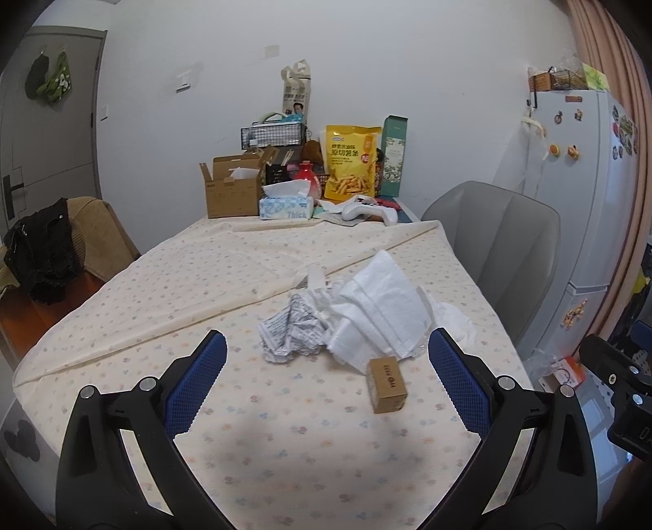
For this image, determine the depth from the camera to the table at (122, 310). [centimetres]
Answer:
Depth: 29.5 centimetres.
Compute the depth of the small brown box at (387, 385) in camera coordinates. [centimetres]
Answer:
The camera is 19.5 centimetres from the small brown box at (387, 385).
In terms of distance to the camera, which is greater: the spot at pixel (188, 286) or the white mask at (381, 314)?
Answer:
The spot at pixel (188, 286).
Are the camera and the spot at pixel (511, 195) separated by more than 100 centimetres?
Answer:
Nope.
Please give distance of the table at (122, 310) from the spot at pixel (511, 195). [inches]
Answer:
I get 38.8 inches.
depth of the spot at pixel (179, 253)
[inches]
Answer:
Around 18.8 inches.
